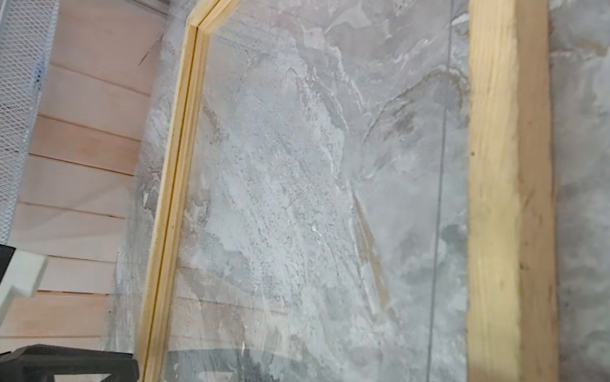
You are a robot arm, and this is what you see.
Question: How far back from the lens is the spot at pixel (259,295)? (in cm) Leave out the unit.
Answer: 22.7

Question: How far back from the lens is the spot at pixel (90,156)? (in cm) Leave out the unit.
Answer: 61.9

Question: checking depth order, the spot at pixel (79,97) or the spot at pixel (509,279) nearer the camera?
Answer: spot at pixel (509,279)

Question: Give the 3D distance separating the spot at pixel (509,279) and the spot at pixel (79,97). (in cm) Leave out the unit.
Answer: 66.1

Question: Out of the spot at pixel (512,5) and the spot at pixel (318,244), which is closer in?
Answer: spot at pixel (512,5)

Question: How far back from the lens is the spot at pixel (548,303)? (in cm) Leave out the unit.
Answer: 9.7

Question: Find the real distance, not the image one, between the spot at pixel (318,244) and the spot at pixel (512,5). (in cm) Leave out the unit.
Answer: 12.3

